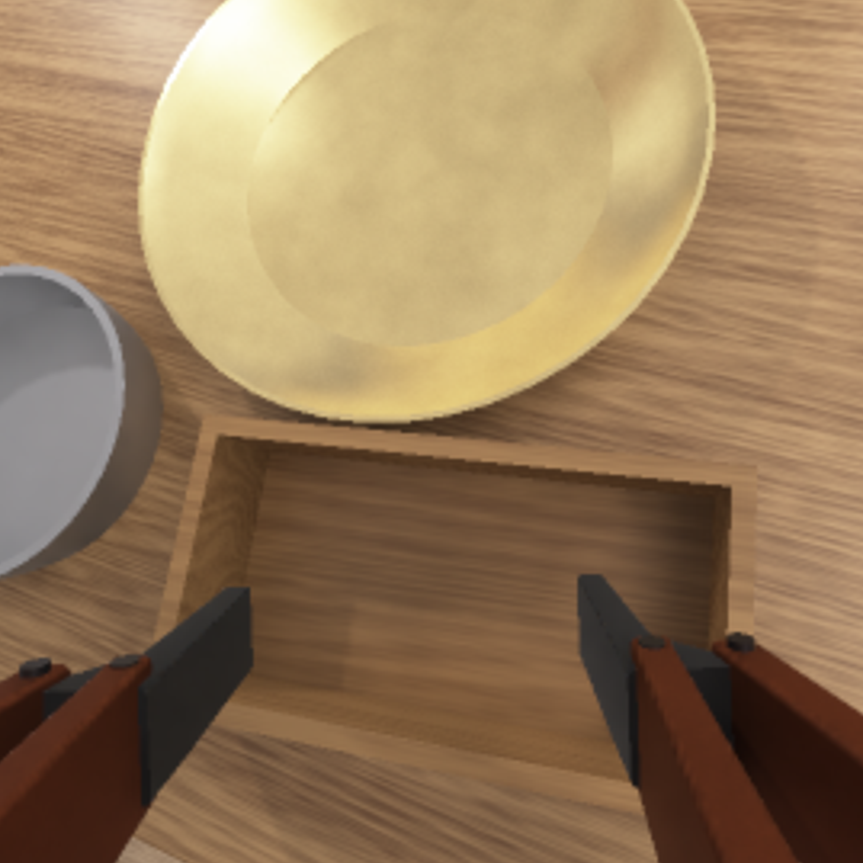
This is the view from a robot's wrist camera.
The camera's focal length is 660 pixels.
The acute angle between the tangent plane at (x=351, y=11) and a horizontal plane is 34°.
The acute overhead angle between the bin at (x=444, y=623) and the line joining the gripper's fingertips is 9°.
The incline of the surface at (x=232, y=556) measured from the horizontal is 89°.
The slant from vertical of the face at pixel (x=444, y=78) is 90°.
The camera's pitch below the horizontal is 71°.
